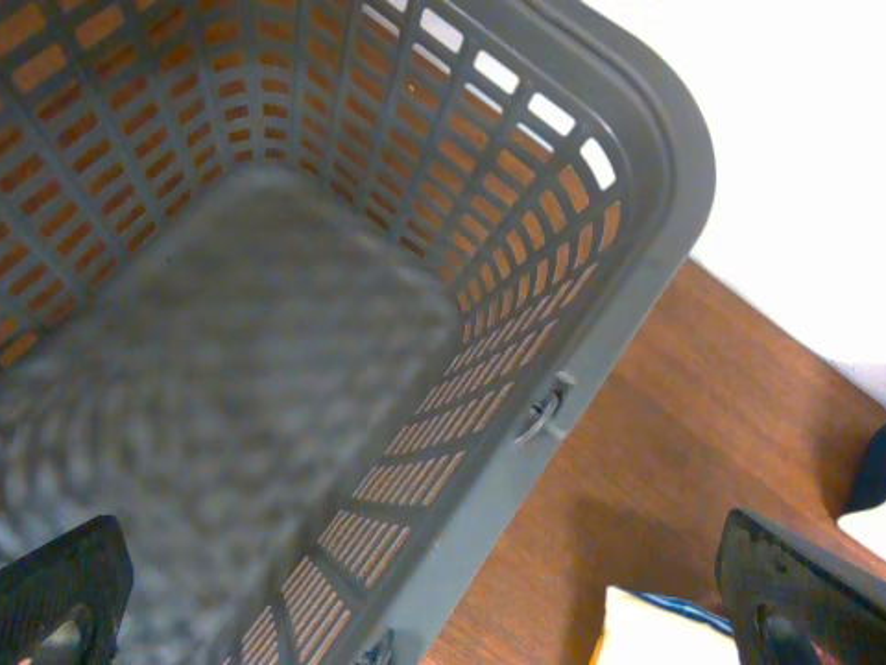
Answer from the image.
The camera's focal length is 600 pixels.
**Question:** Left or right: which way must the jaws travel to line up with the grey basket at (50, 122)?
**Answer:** left

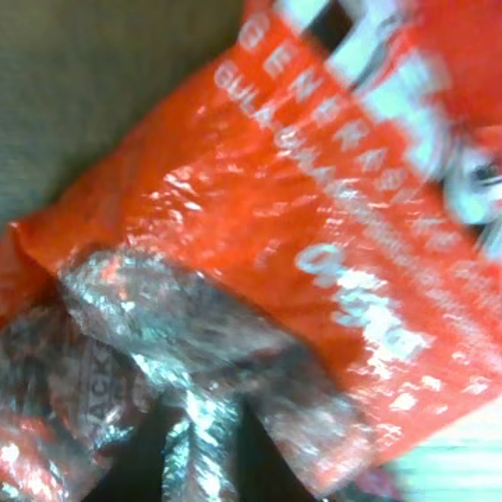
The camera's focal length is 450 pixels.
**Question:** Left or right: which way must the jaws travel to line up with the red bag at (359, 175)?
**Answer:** right

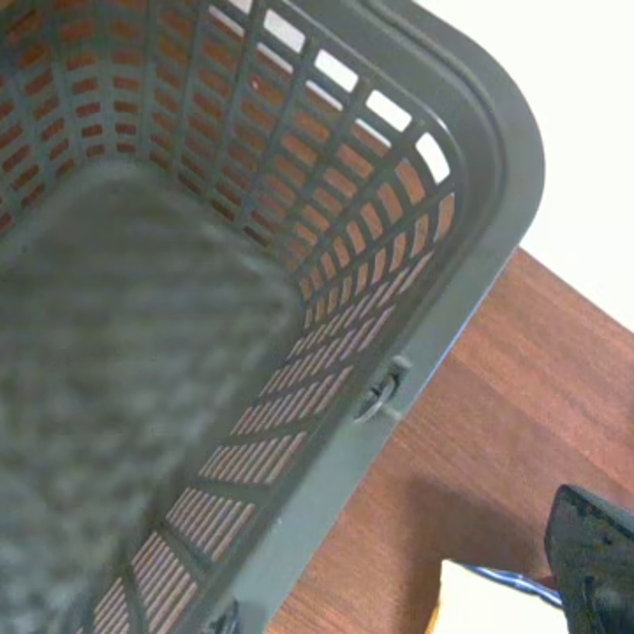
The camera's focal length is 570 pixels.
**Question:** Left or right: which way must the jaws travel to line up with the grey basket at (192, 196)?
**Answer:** left

